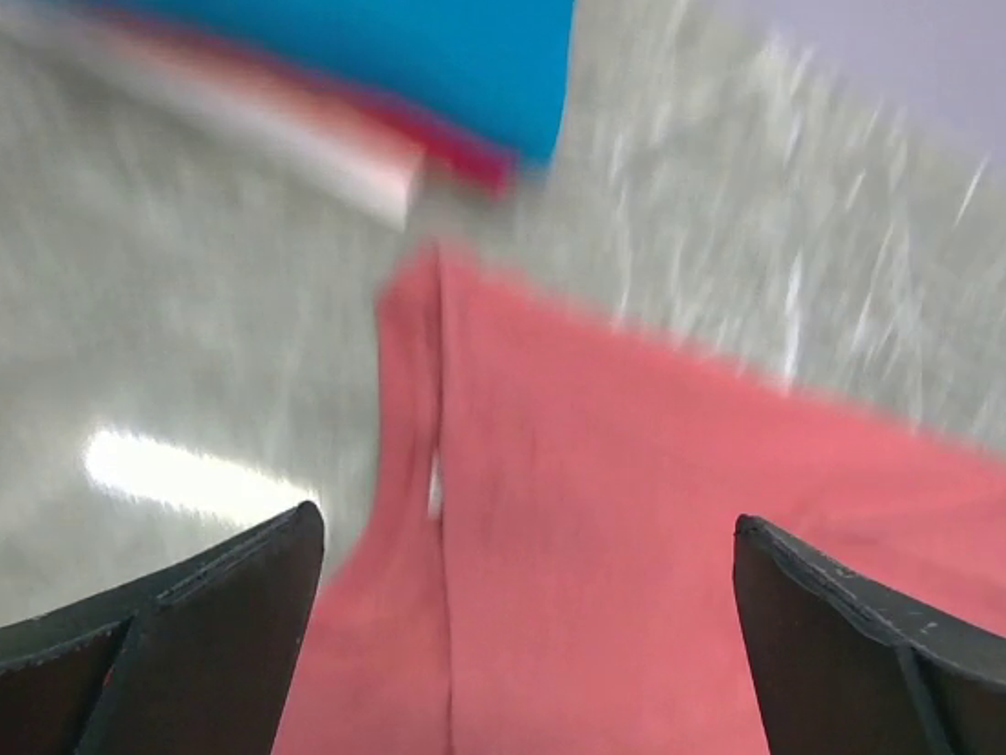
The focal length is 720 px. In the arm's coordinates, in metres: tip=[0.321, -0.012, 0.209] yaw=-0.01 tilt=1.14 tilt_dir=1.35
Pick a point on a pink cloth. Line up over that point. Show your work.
Pink cloth: at (522, 702)
Going straight down, the gripper lands at: (365, 566)
Error right in the picture ≈ 0.078 m
Error up in the picture ≈ -0.063 m
Picture right, in the arm's axes = (cos(yaw), sin(yaw)) = (cos(-0.01), sin(-0.01)) = (1.000, -0.010)
Picture up, in the arm's axes = (-sin(yaw), cos(yaw)) = (0.010, 1.000)
Move = error right * picture right + error up * picture up = 0.078 * (1.000, -0.010) + (-0.063) * (0.010, 1.000) = (0.077, -0.064) m
New position = tip + move = (0.321, -0.012) + (0.077, -0.064) = (0.398, -0.076) m
Distance to move = sqrt(0.077^2 + (-0.064)^2) = 0.100 m
Already lined up (within 0.02 m)? 0.100 >= 0.02, so no
